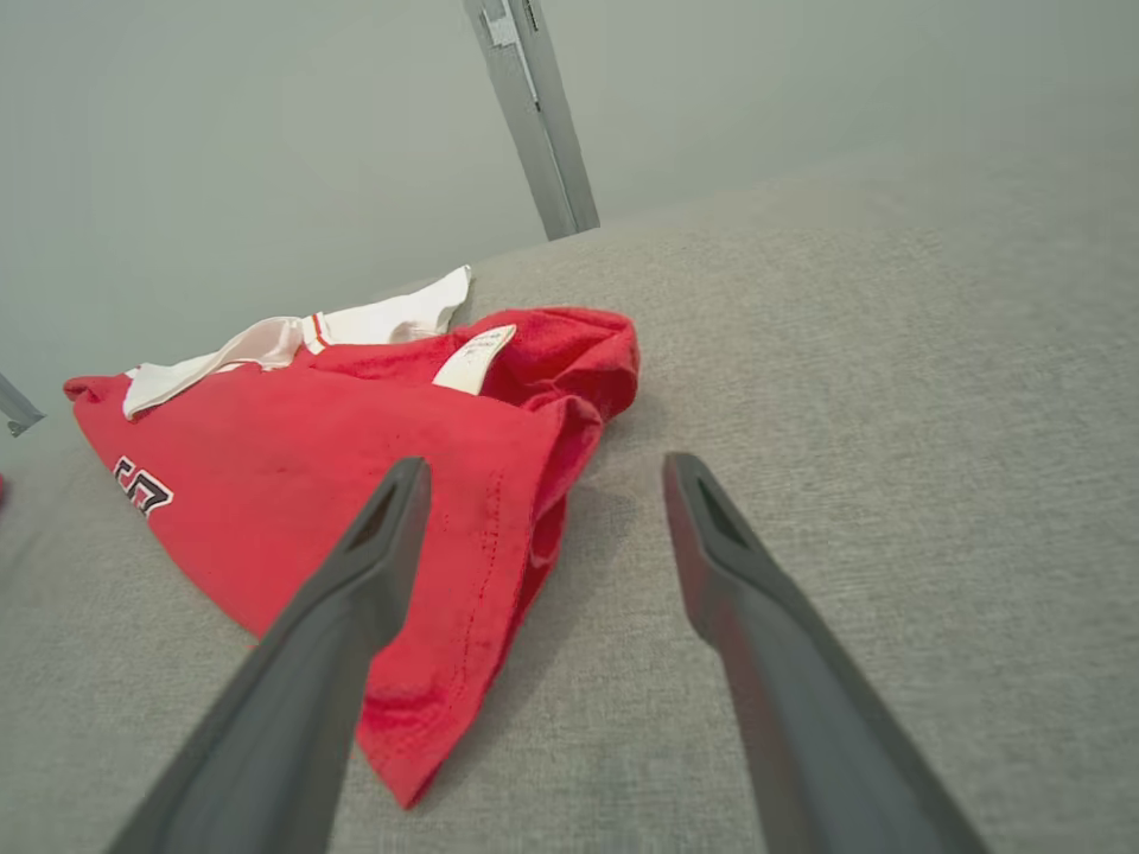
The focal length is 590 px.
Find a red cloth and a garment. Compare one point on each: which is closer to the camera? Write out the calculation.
Red cloth: pixel (263, 454), depth: about 26.4 cm
Garment: pixel (406, 318), depth: about 36.0 cm
Comparison: 26.4 < 36.0
Closer: red cloth
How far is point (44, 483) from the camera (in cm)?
40.6
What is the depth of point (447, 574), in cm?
18.1
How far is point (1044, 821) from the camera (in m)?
0.115
